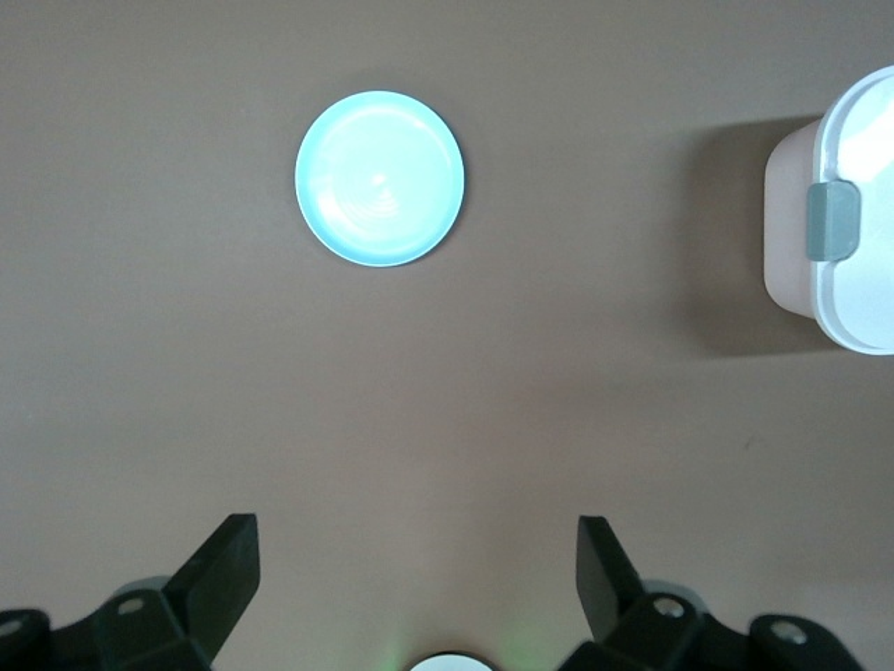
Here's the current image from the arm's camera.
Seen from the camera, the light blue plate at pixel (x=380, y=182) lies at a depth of 600 mm.
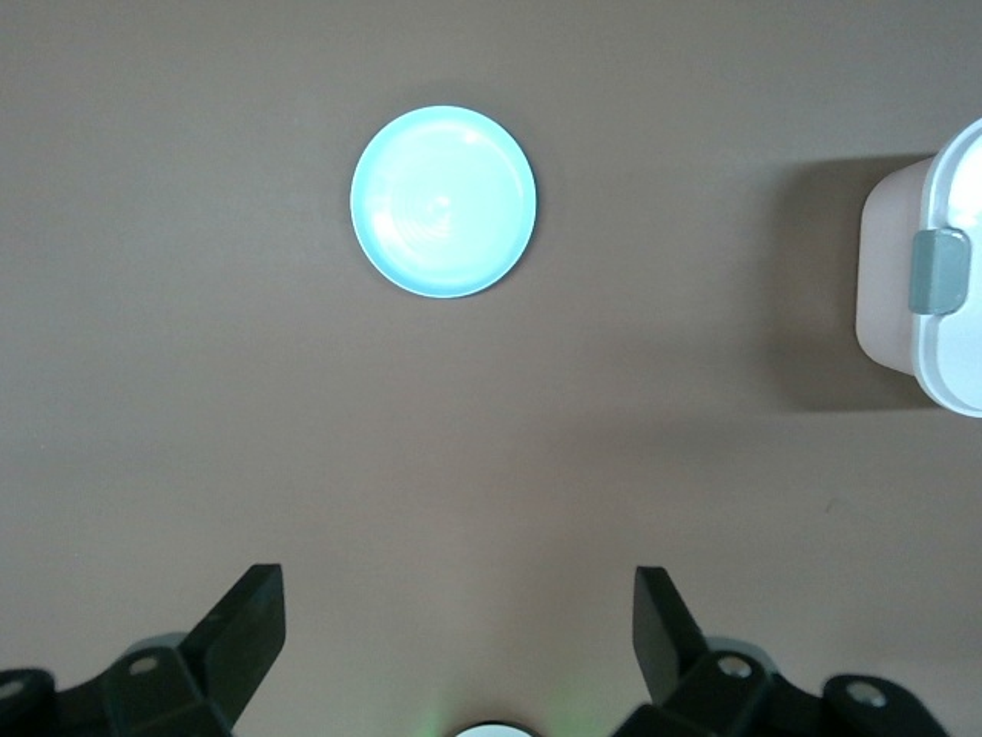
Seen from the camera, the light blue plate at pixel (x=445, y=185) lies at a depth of 598 mm.
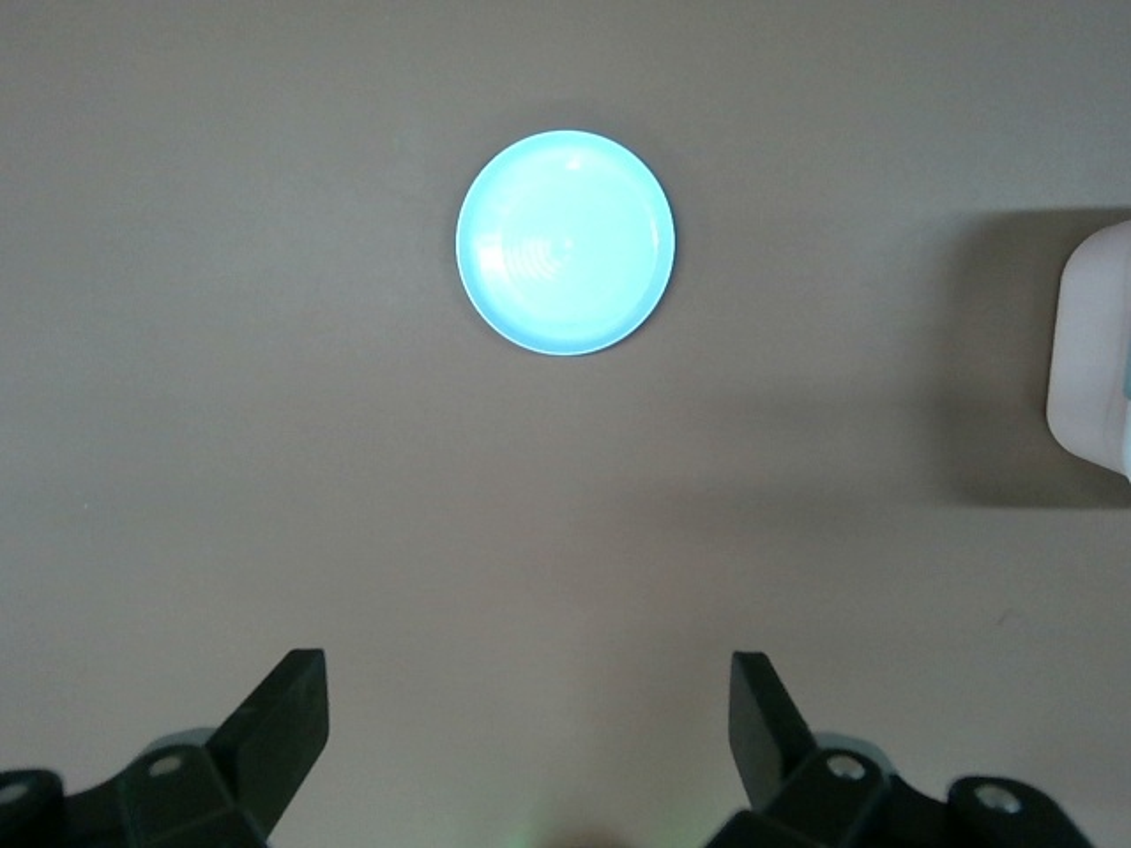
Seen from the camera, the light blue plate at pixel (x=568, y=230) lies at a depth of 588 mm.
